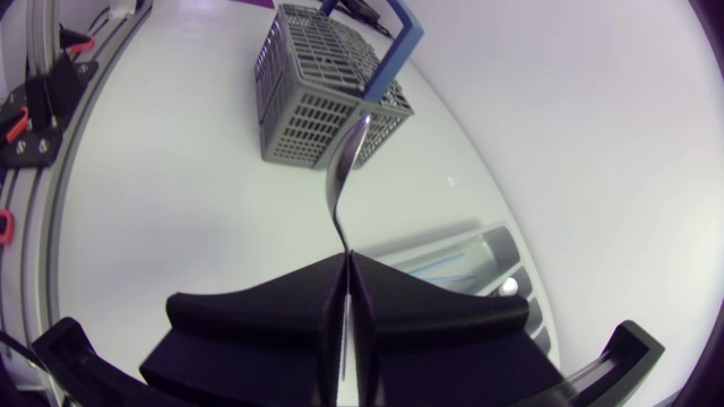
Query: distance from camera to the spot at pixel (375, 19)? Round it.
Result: 99 centimeters
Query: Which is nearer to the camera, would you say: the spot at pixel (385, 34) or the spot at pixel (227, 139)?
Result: the spot at pixel (227, 139)
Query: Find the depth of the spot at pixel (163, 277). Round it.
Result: 16 centimeters
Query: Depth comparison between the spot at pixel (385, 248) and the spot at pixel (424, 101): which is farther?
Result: the spot at pixel (424, 101)
